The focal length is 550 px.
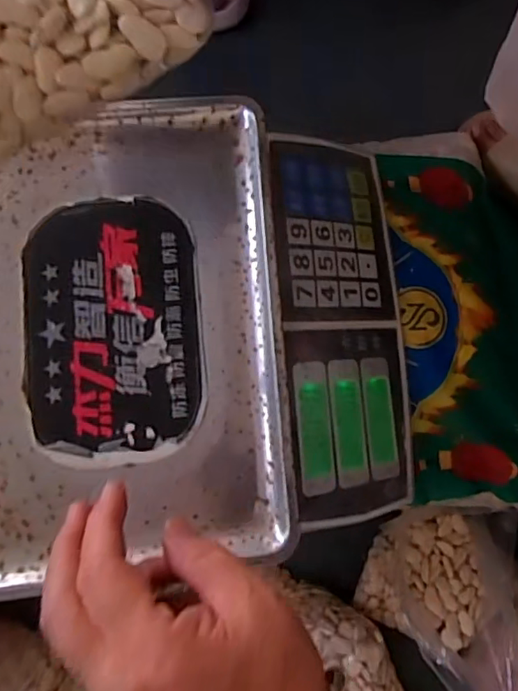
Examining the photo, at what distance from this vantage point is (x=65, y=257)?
424 millimetres

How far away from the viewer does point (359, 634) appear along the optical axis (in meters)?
0.55

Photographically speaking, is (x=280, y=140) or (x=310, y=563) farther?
(x=310, y=563)

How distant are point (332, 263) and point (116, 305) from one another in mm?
172

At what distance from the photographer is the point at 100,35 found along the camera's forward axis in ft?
0.88

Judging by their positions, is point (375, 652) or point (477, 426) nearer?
point (477, 426)

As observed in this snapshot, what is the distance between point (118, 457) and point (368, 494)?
19.2 cm

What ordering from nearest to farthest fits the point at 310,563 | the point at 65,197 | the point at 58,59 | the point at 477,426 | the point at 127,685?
the point at 127,685, the point at 58,59, the point at 65,197, the point at 477,426, the point at 310,563

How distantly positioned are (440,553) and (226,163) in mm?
445

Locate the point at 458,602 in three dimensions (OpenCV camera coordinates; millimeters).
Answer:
(206, 260, 555)

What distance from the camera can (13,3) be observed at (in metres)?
0.26

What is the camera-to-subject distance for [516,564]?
0.55 m

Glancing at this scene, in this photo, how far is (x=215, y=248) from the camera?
414mm

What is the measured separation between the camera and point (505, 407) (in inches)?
19.36

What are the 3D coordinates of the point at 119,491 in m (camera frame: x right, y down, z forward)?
(-0.059, 0.063, 0.263)

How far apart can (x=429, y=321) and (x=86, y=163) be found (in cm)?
31.4

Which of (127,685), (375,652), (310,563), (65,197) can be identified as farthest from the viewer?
(310,563)

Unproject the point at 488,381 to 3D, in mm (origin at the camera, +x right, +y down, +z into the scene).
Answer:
(218, 34, 493)

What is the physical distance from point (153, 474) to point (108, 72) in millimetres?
256

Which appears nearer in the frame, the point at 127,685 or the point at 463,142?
the point at 127,685

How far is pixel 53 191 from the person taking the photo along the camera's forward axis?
42.9 cm

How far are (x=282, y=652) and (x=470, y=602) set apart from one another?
0.42m

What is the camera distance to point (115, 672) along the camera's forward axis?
0.21 meters
